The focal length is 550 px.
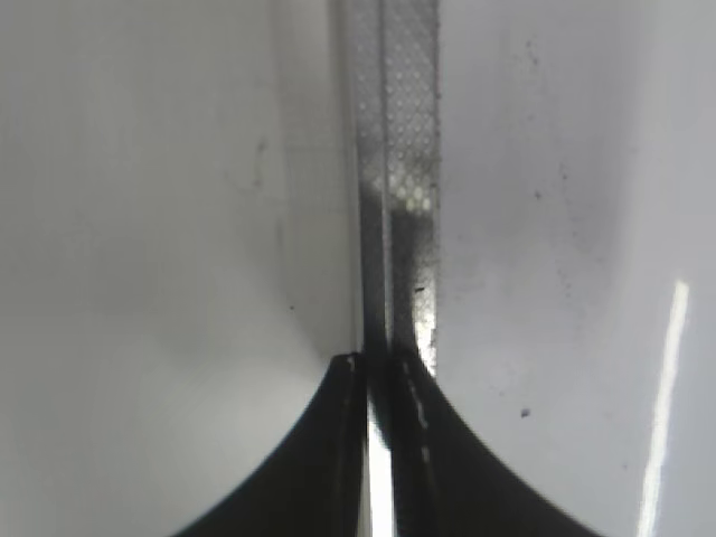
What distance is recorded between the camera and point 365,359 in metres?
0.113

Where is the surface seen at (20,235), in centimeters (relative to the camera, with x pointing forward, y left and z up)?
(10.8, 6.5, 0.3)

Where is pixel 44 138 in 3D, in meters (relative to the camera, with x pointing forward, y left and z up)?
(0.103, 0.058, 0.021)

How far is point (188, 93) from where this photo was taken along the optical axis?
0.103m

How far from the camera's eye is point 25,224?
0.352ft

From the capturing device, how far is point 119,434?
0.406 ft

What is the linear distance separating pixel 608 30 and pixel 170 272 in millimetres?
98

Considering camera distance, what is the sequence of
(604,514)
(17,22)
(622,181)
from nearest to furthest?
(17,22) → (622,181) → (604,514)

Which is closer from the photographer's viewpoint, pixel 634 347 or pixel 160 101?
pixel 160 101

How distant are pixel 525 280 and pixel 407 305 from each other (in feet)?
0.089

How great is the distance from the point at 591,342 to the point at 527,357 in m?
0.015

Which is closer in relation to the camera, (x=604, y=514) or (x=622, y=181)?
(x=622, y=181)

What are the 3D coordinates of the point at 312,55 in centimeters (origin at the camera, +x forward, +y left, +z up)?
(10.3, 0.8, 3.6)

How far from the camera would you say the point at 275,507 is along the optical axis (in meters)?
0.067

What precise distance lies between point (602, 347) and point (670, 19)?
0.071 meters

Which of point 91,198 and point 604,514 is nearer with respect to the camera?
point 91,198

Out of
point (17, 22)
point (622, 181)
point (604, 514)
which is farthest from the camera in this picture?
point (604, 514)

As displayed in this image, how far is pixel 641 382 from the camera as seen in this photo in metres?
0.134

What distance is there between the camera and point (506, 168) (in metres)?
0.113

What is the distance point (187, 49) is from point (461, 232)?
6.4cm

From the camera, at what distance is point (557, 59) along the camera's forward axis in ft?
0.351

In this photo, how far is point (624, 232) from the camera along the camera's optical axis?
12.0 cm
